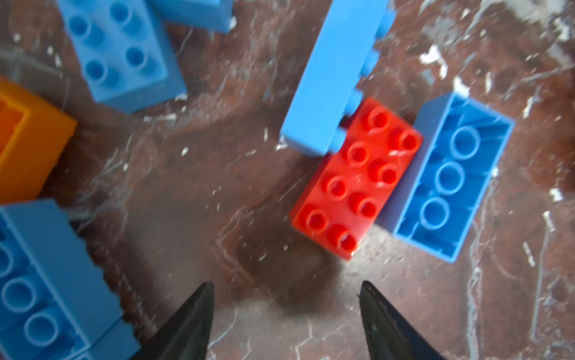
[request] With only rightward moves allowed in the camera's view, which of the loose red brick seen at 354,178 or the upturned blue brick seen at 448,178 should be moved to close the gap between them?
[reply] the loose red brick
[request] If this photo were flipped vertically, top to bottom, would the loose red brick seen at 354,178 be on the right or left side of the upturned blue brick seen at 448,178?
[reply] left
